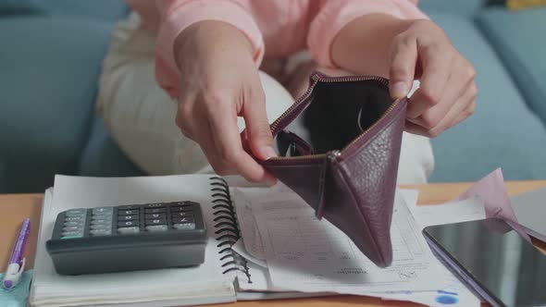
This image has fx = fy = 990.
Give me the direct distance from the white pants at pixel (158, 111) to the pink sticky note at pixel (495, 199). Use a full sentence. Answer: The real-world distance between the white pants at pixel (158, 111) and the pink sticky note at pixel (495, 199) is approximately 39.1 centimetres.
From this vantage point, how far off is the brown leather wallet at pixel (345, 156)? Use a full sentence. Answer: The brown leather wallet at pixel (345, 156) has a depth from the camera of 71.5 centimetres.
